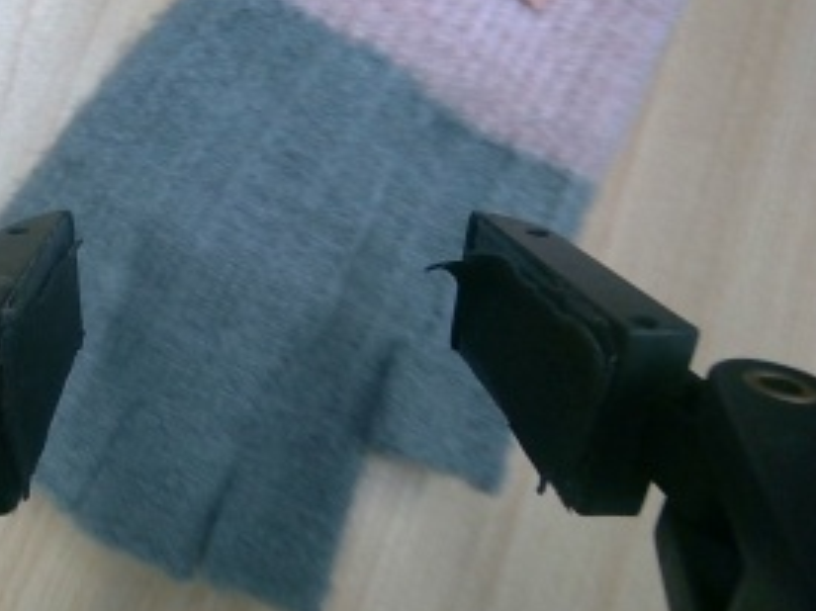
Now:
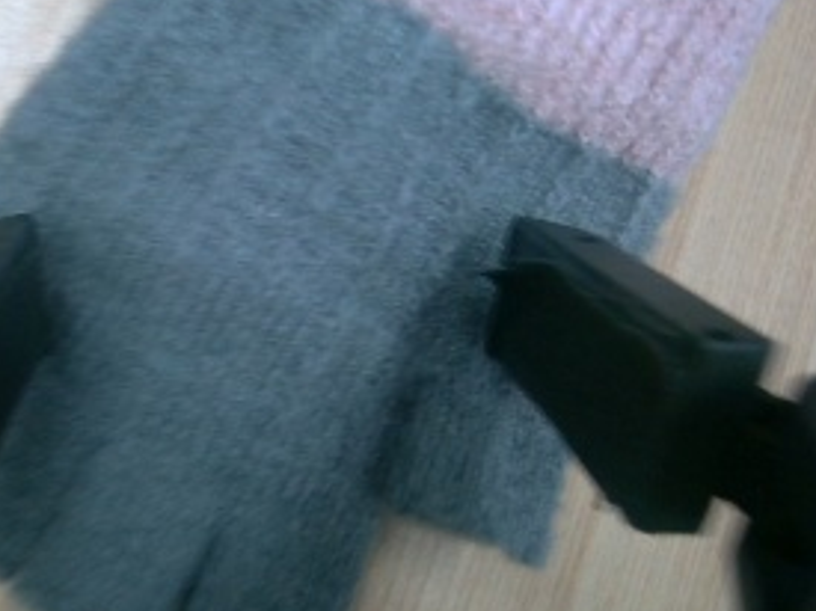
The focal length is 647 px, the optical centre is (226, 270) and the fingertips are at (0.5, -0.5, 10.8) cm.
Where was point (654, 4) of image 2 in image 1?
[567, 40]
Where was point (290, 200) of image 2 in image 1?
[286, 201]
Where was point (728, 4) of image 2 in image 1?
[624, 39]
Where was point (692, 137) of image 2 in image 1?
[603, 143]
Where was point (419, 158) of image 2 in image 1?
[388, 166]
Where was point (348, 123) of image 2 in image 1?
[330, 139]
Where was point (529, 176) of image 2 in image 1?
[476, 177]
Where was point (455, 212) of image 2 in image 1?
[418, 207]
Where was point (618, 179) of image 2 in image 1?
[547, 178]
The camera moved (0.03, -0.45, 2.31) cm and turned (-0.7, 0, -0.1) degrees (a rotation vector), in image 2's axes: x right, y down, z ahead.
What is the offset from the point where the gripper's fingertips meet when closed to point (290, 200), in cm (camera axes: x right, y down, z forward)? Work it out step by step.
Match in image 1: (286, 201)
Lens distortion: small
Without the rotation = (286, 201) rotated by (0.7, 0, 0.1) degrees = (286, 193)
Disparity in y = 193 - 200 = -7 px, too small to triangulate
Estimated depth ≈ 10.4 cm
Right of the camera = (x - centre x) × depth / focal length = (290 - 226) × 10.4 / 647 = 1.0 cm
Down from the camera = (y - centre y) × depth / focal length = (200 - 270) × 10.4 / 647 = -1.1 cm
Offset = (right, down, depth) - fingertips = (1.0, -1.1, 10.4) - (0.5, -0.5, 10.8) = (0.5, -0.6, -0.4) cm
If I closed now, would that point be between the fingertips? yes
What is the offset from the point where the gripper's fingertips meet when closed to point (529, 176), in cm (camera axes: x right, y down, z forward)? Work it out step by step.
Match in image 1: (476, 177)
Lens distortion: small
Without the rotation = (476, 177) rotated by (0.7, 0, 0.1) degrees = (477, 169)
Disparity in x = 477 - 529 = -52 px
Pixels from centre = 477 - 226 = 251 px
Depth = (focal length × move right - pixels from centre × move ahead) / disparity = (647 × 0.03 - 251 × 2.31) / (-52) = (19.41 - 579.81) / (-52) = -560.4 / (-52) = 10.8 cm
Right of the camera = (x - centre x) × depth / focal length = (529 - 226) × 10.8 / 647 = 5.1 cm
Down from the camera = (y - centre y) × depth / focal length = (176 - 270) × 10.8 / 647 = -1.6 cm
Offset = (right, down, depth) - fingertips = (5.1, -1.6, 10.8) - (0.5, -0.5, 10.8) = (4.6, -1.1, 0.0) cm
If I closed now, would that point be between the fingertips? maybe
